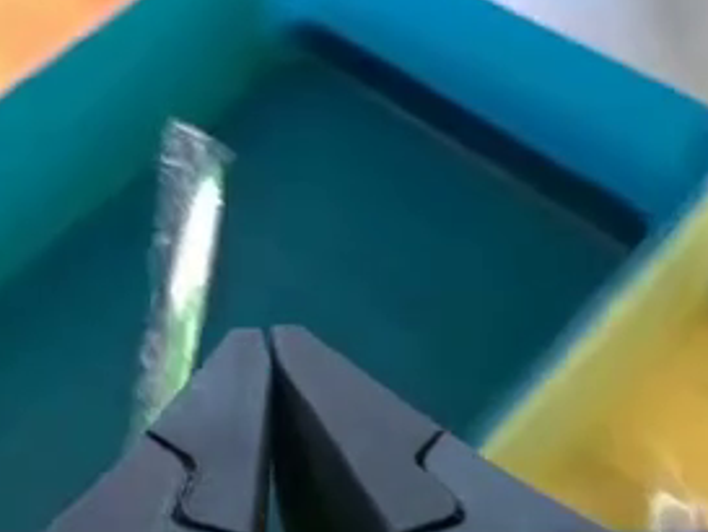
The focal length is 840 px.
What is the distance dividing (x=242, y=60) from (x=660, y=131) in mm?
155

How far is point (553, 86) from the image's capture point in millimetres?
276

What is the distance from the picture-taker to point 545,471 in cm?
25.2

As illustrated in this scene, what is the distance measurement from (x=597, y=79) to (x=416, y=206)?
7.0 centimetres

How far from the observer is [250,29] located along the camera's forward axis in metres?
0.326

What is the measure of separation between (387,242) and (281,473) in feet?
0.659

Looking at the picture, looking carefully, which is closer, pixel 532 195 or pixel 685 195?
pixel 685 195

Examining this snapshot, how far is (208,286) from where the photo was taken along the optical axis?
28.4 cm

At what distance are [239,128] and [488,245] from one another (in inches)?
4.17

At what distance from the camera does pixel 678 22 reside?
58.94 inches

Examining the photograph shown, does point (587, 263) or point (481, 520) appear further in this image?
point (587, 263)

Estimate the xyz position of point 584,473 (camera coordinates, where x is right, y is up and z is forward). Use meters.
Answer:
(0.062, -0.057, 0.254)

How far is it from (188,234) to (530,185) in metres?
0.117

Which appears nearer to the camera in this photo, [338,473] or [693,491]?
[338,473]

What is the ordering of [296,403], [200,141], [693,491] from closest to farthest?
[296,403] < [693,491] < [200,141]

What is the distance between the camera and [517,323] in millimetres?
271

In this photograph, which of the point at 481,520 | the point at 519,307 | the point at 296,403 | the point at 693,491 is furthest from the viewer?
the point at 519,307

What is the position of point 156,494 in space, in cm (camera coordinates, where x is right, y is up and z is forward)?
(-1.5, -1.7, 6.2)

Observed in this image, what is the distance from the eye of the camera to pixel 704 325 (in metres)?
0.274

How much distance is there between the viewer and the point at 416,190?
11.84 inches

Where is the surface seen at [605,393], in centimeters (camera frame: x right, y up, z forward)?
(6.8, -3.5, 25.3)

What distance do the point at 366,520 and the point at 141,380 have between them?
211 millimetres

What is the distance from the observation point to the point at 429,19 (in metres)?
0.293
